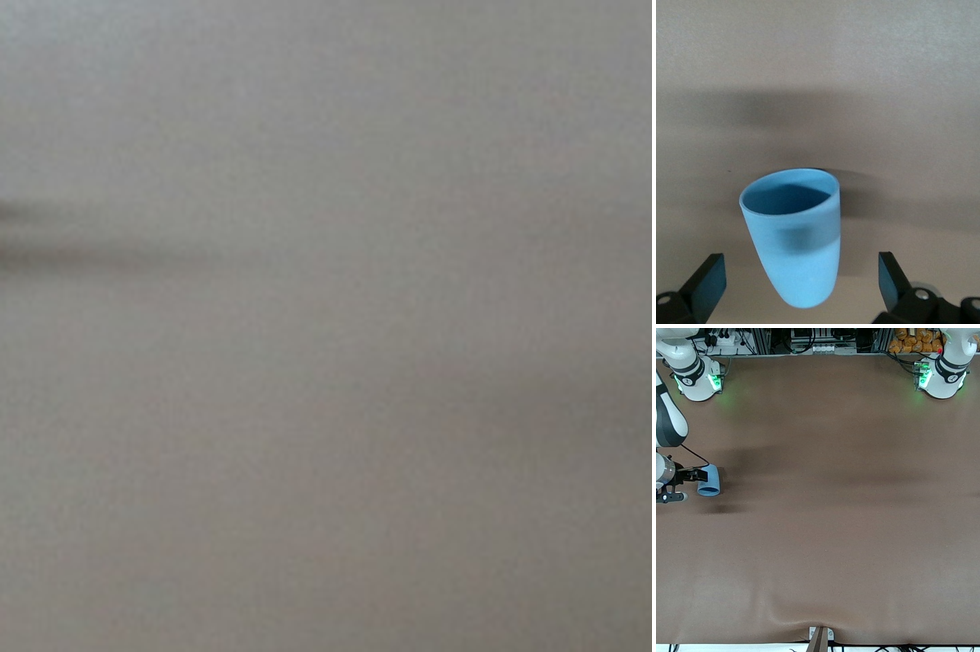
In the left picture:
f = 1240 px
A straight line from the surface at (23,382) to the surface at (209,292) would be 4.3 inches long.
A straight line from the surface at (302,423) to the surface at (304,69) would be 7.3 inches long.
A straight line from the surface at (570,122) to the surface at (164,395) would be 9.9 inches long.
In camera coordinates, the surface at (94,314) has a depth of 25.4 inches.
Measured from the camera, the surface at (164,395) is 25.8 inches away.
